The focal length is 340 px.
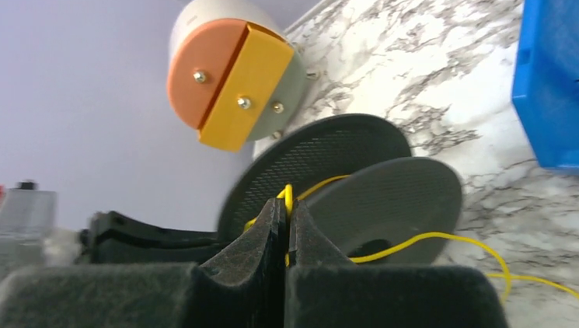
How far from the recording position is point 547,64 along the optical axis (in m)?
0.230

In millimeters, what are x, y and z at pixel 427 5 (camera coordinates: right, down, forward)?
(192, -219, 458)

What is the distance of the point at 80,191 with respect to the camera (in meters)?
0.667

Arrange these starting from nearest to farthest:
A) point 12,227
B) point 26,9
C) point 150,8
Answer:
point 12,227, point 26,9, point 150,8

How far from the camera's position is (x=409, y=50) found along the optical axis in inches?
18.38

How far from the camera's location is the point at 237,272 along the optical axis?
0.239 feet

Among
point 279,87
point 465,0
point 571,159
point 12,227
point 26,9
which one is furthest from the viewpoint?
point 26,9

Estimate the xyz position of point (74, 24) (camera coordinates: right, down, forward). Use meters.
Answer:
(-0.430, -0.279, 0.685)

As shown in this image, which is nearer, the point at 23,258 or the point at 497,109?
the point at 23,258

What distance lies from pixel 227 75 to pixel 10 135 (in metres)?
0.411

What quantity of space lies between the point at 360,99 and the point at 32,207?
44.8 centimetres

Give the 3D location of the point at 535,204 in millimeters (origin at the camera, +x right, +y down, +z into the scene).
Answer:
(224, 36, 296)

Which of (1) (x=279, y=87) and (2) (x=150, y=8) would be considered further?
(2) (x=150, y=8)

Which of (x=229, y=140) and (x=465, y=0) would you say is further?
(x=229, y=140)

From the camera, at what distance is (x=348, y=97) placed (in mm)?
560

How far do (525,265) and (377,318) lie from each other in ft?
1.118

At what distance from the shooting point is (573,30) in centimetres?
24.7

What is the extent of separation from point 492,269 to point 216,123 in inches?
17.94

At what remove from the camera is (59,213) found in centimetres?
64.6

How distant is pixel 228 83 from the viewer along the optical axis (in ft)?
1.798

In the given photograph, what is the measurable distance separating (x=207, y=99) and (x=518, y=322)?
0.528 metres

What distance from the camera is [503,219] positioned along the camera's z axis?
1.037ft

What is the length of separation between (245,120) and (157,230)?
361 mm
